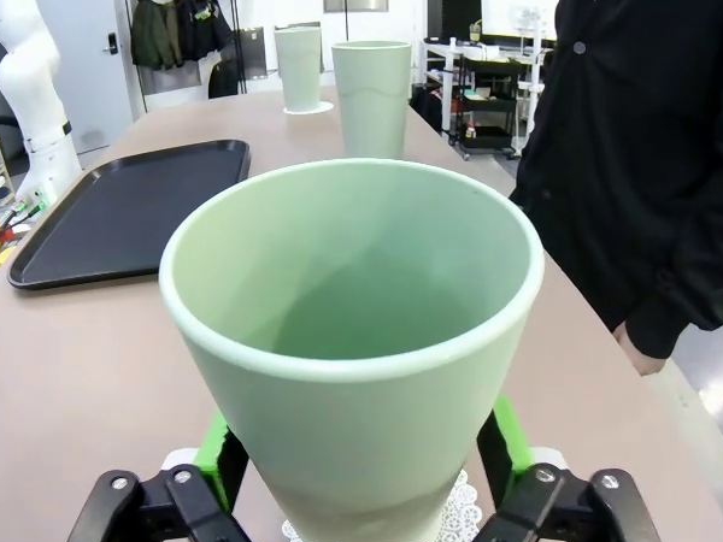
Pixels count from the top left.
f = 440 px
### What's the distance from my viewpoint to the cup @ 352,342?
5.7 inches

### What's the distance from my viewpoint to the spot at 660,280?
16.6 inches

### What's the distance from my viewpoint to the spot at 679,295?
15.6 inches

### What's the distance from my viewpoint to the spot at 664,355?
17.3 inches

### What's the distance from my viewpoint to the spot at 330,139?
25.2 inches

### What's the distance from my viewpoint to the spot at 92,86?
131.7 inches

